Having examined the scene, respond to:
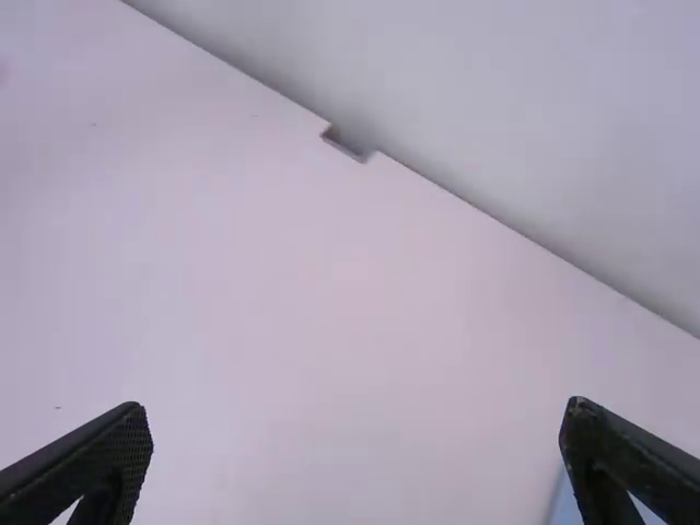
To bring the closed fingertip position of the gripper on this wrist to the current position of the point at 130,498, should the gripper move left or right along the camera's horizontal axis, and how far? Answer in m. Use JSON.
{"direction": "left", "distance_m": 0.046}

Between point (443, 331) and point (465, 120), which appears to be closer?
point (443, 331)

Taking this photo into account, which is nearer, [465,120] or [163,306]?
[163,306]

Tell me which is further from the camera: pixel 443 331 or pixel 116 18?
pixel 116 18

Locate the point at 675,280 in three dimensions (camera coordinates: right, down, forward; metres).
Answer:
(0.342, 0.014, 0.448)

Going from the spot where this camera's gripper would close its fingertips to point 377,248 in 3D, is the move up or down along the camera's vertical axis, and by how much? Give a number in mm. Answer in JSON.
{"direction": "up", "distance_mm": 54}

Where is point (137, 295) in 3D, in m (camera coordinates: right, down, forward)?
(-0.190, 0.025, 0.379)

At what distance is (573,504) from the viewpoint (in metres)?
0.34

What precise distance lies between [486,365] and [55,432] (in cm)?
35.9

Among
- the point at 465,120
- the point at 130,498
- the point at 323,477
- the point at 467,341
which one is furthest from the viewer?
the point at 465,120

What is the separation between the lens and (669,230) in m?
0.41

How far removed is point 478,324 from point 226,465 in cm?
25.9

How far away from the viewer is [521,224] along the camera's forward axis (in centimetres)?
50.6

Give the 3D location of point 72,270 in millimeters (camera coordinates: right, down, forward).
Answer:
(-249, 3, 380)

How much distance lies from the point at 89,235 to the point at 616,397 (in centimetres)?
52.5

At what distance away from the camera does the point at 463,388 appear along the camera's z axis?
38.8 centimetres

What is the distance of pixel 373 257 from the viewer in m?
0.44

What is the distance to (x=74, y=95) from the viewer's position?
0.48m

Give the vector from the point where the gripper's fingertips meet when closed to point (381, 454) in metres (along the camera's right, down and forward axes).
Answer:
(0.024, 0.117, 0.253)

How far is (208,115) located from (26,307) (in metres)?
0.28

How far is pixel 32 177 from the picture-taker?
42.0cm

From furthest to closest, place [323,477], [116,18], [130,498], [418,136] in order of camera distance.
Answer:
[116,18], [418,136], [323,477], [130,498]

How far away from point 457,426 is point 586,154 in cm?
28.1

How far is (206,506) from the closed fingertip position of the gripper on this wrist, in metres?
0.28

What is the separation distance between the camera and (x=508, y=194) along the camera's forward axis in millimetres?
487

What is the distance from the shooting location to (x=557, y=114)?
0.40 meters

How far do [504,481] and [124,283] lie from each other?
1.215 ft
